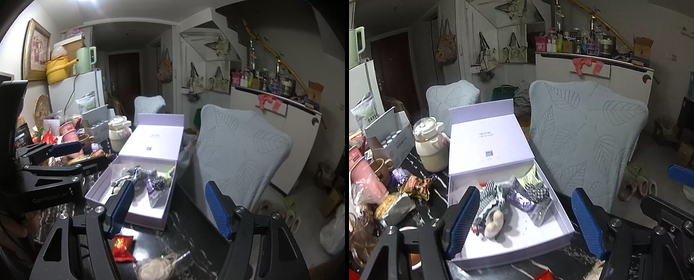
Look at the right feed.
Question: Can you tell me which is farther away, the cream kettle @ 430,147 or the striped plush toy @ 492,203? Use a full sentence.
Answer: Of the cream kettle @ 430,147 and the striped plush toy @ 492,203, the camera is farther from the cream kettle.

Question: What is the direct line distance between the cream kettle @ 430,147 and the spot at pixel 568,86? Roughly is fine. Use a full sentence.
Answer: The estimated distance from the spot at pixel 568,86 to the cream kettle @ 430,147 is 52 centimeters.

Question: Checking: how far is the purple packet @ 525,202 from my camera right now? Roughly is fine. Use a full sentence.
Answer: In camera coordinates, the purple packet @ 525,202 has a depth of 32 centimeters.

